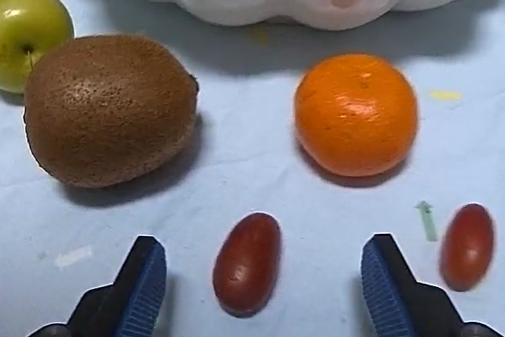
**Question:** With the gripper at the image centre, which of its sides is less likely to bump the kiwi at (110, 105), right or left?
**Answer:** right

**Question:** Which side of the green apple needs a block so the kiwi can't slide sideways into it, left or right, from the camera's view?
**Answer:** right

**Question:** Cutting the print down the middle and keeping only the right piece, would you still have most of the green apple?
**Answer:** no

